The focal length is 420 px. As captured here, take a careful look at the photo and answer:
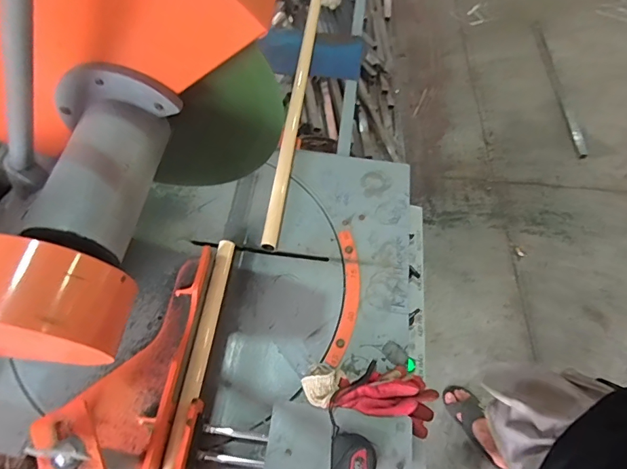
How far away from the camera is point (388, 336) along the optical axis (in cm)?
70.6

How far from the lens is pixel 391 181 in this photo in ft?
2.847

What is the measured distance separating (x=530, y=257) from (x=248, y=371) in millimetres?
1350

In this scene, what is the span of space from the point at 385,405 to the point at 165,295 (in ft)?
1.328

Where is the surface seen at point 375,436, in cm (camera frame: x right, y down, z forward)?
(8.7, 28.3, 59.5)

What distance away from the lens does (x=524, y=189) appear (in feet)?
5.921

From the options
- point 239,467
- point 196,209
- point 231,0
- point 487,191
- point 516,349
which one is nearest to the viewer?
point 231,0

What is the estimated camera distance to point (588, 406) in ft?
1.878

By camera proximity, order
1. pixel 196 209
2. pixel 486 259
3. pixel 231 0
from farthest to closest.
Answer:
pixel 486 259
pixel 196 209
pixel 231 0

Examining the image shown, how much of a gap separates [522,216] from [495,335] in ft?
1.780

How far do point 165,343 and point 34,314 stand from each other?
40.8 centimetres

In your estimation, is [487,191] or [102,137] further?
[487,191]

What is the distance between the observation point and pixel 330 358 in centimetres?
68.3

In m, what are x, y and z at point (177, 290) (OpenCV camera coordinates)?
(-0.231, 0.095, 0.719)

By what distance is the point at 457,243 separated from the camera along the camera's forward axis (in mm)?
1641

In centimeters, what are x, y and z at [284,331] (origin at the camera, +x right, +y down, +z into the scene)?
(-4.8, 16.1, 70.1)

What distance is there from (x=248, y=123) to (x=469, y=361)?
123.7 centimetres

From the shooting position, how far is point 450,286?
1.552 metres

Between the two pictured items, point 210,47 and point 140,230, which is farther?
point 140,230

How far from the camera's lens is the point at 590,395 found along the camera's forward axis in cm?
59.0

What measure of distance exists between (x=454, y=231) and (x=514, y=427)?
1.041 meters

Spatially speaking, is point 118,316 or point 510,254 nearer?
point 118,316

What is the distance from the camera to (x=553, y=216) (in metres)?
1.736
